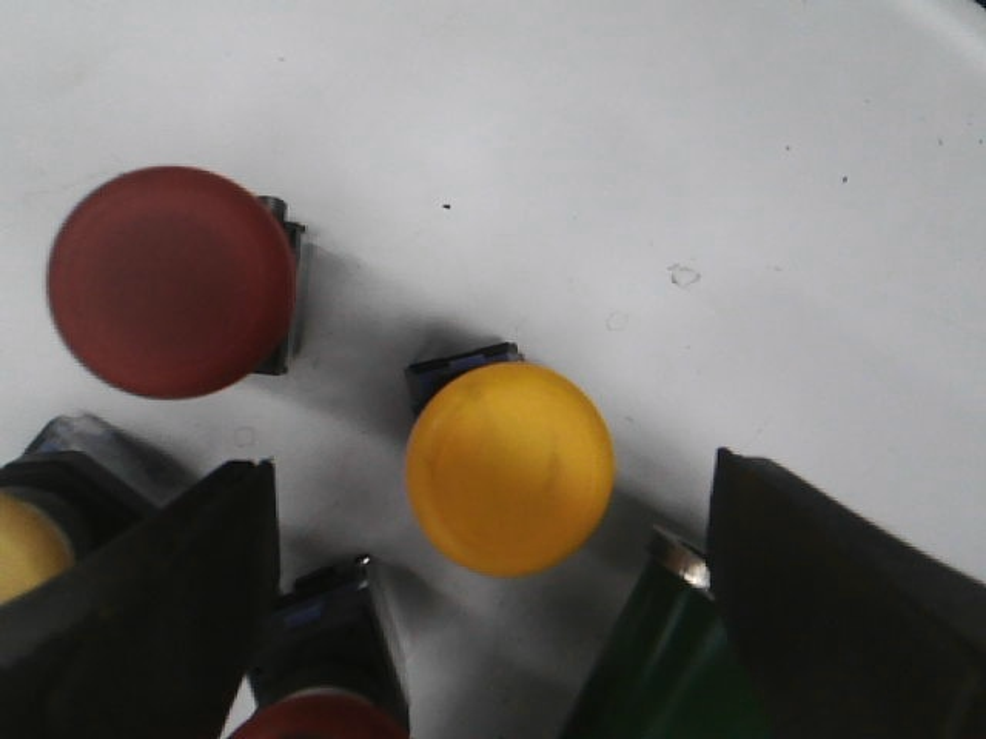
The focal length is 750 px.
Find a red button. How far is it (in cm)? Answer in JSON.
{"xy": [173, 268], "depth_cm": 12.4}
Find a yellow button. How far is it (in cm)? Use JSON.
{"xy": [512, 468], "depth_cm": 13.6}
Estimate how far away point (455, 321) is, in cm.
20.7
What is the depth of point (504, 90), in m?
0.208
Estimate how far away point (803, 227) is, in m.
0.221
